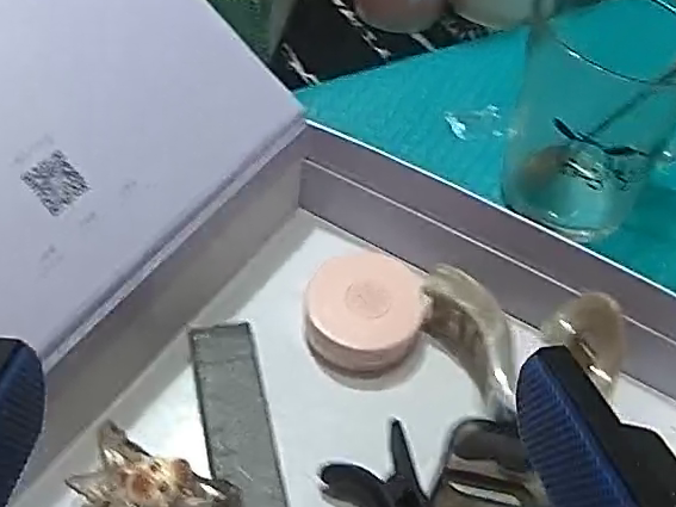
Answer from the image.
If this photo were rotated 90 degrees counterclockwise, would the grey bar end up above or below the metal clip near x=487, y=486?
below
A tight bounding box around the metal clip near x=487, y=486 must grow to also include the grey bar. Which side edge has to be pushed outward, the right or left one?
left
